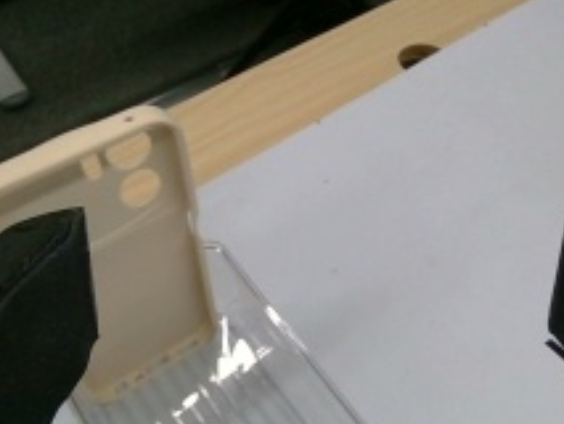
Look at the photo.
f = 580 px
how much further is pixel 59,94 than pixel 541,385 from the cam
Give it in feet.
Looks like 3.4 feet.
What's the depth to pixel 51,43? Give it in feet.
It's about 4.8 feet away.
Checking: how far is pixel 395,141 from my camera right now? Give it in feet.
Estimated at 1.4 feet.
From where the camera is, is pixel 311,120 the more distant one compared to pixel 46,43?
no
